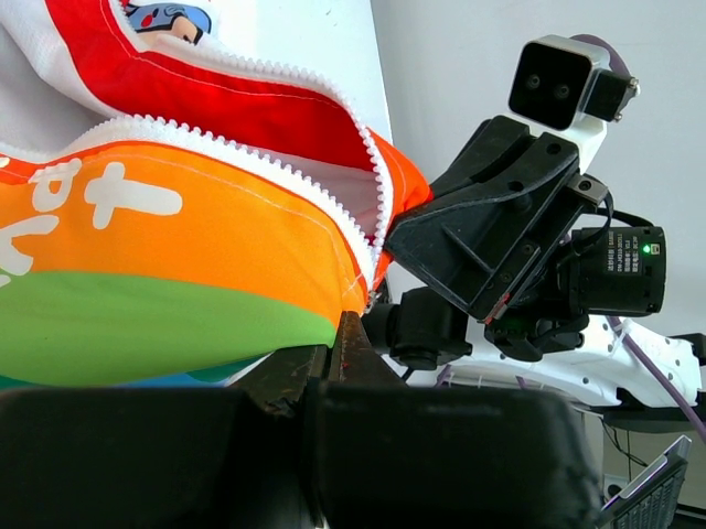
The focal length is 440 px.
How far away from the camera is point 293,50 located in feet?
1.582

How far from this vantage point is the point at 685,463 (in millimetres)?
559

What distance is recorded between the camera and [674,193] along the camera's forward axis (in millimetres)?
583

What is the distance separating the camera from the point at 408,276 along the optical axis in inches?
27.81

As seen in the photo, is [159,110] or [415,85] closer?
[159,110]

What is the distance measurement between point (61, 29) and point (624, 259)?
13.33 inches

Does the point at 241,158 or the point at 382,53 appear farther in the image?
the point at 382,53

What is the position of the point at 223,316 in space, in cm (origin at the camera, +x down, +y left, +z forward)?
(1.2, 3.3, 10.9)

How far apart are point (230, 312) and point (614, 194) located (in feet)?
2.177

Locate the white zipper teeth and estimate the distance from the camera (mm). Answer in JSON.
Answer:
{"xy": [382, 194], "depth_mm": 170}

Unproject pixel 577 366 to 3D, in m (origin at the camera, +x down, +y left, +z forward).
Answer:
(0.099, -0.228, 0.436)

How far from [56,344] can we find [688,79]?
27.68 inches

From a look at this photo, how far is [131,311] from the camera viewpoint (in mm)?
110

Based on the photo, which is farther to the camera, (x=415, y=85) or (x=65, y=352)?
(x=415, y=85)

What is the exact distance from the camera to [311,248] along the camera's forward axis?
0.125m

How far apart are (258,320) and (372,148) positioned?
88mm

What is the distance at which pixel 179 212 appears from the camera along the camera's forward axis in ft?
0.380

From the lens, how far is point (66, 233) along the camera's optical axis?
0.116 m
